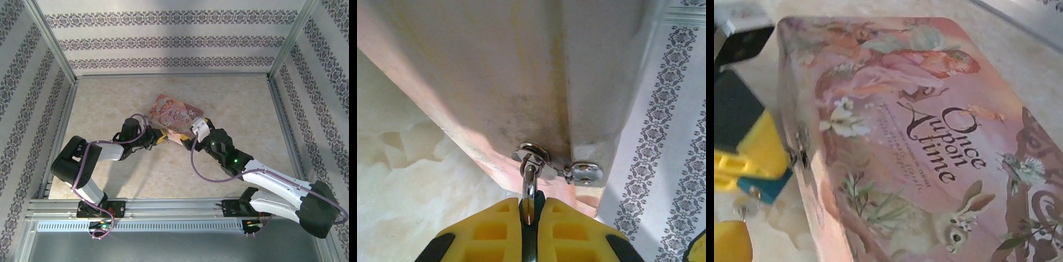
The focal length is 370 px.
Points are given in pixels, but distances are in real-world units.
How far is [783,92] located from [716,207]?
10.4 centimetres

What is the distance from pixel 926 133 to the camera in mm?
265

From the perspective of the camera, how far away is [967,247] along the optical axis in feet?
0.71

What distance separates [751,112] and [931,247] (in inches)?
5.10

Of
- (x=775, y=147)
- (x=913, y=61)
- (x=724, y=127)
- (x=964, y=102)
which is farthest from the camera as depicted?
(x=913, y=61)

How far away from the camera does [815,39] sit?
0.31 metres

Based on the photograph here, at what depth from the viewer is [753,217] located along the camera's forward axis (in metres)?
0.30

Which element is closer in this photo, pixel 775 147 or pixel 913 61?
pixel 775 147

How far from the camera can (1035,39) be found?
1.872 feet

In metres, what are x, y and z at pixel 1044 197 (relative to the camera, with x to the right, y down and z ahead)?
(0.105, 0.044, 0.247)

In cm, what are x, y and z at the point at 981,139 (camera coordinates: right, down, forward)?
(6.8, 0.6, 27.2)

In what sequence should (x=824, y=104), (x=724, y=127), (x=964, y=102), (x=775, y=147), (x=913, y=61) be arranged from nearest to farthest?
(x=724, y=127) < (x=775, y=147) < (x=824, y=104) < (x=964, y=102) < (x=913, y=61)

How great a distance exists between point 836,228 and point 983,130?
13.1 centimetres

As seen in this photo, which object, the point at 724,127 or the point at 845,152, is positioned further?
the point at 845,152

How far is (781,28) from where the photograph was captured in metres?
0.31

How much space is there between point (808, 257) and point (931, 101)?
0.15m

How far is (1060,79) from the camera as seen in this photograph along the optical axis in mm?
480

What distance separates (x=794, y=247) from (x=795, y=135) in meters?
0.08

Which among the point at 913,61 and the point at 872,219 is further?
the point at 913,61

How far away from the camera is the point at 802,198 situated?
0.30 meters

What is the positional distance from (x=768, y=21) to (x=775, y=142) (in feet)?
0.33

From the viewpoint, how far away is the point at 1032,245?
0.22m

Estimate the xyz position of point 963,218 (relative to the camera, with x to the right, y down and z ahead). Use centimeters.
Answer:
(4.6, 5.3, 22.9)
